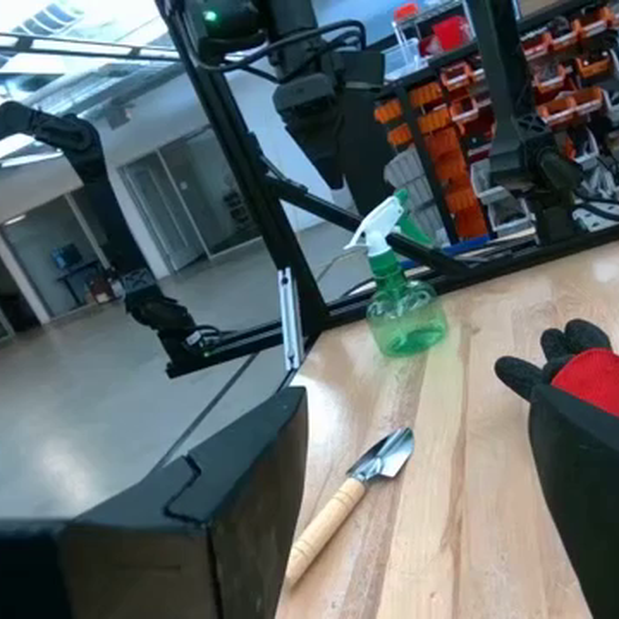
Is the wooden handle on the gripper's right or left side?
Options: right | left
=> left
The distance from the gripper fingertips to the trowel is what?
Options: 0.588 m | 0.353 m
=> 0.353 m
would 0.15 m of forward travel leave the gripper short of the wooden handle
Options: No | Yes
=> Yes
